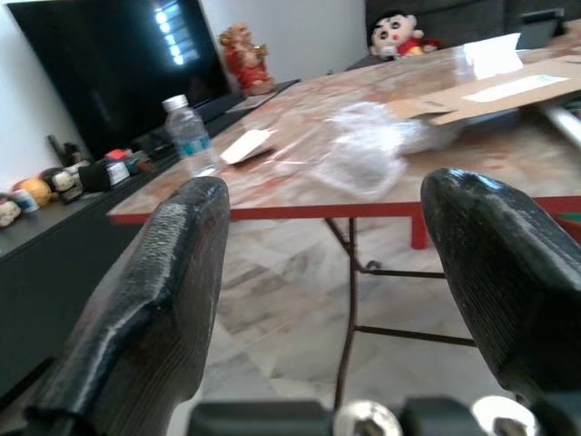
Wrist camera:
The picture puts the spot at <480, 300> at a depth of 0.07 m.
Judging by eye, the spot at <222, 183> is 0.10 m from the camera.
The distance of the spot at <480, 300> from the spot at <434, 179> is about 0.03 m.
The spot at <398, 209> has a depth from the camera of 0.37 m.
Between the spot at <221, 187> and the spot at <262, 113>, the object deeper in the scene is the spot at <262, 113>.
A string stretched from the spot at <398, 209> to the spot at <221, 187> would measure 0.30 m.
The scene depth at the spot at <434, 179> is 0.09 m.
